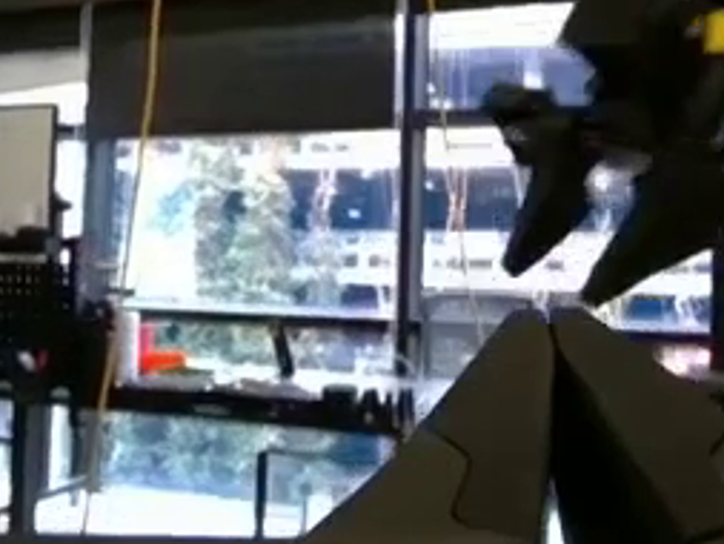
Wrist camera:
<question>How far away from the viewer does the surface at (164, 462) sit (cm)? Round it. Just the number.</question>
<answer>348</answer>
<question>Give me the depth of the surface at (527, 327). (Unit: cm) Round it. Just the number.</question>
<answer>10</answer>
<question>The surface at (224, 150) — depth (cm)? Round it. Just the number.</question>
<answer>358</answer>
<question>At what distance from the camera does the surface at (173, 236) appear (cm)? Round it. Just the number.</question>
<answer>367</answer>
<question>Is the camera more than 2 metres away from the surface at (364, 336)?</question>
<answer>Yes</answer>
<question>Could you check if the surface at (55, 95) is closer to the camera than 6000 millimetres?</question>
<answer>Yes</answer>
